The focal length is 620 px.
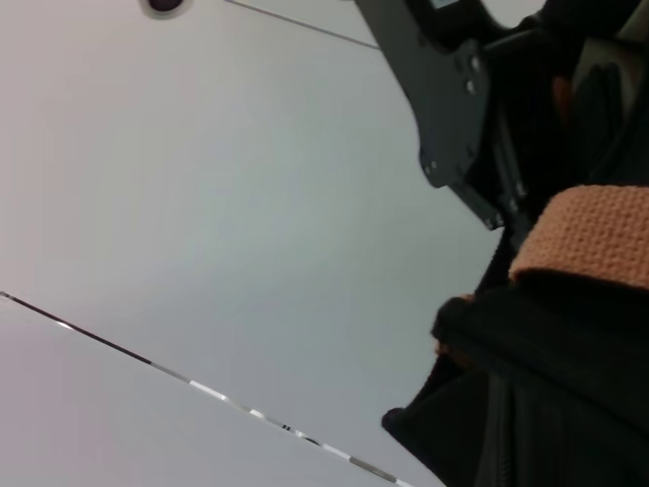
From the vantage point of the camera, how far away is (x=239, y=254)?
62.4 cm

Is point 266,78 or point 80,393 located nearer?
point 80,393

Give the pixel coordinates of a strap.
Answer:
(593,233)

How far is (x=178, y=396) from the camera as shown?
0.580 metres

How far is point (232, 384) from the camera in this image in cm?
57.9

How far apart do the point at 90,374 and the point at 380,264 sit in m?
0.298

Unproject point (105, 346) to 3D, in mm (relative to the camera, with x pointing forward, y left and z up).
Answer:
(604, 206, -98)

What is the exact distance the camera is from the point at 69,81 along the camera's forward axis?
71.7 centimetres

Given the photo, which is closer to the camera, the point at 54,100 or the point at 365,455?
the point at 365,455

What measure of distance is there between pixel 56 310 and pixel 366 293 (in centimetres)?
31.0

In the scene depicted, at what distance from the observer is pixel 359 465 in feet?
1.781

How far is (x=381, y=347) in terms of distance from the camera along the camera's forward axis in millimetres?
575

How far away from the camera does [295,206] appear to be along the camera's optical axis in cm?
63.6

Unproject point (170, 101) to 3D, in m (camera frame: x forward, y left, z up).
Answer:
(0.695, 0.165, 0.161)

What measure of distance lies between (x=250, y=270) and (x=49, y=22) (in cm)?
41.1

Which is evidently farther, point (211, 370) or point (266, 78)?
point (266, 78)

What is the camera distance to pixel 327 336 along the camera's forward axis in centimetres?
58.5

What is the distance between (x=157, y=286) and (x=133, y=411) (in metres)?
0.121
